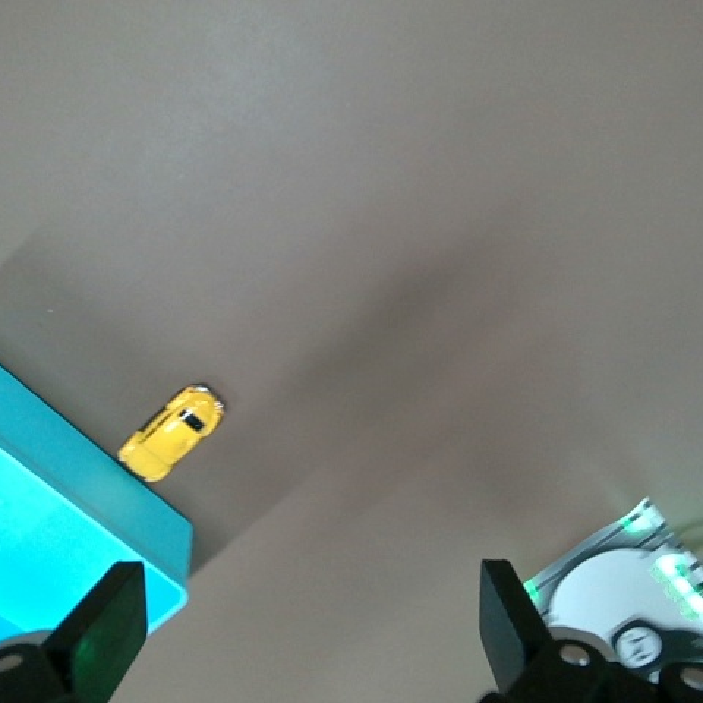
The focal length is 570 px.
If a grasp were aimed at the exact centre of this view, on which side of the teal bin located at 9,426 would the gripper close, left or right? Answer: right
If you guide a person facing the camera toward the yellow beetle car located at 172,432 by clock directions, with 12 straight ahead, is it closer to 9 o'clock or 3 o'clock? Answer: 3 o'clock
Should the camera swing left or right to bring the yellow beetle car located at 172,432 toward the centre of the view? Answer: left
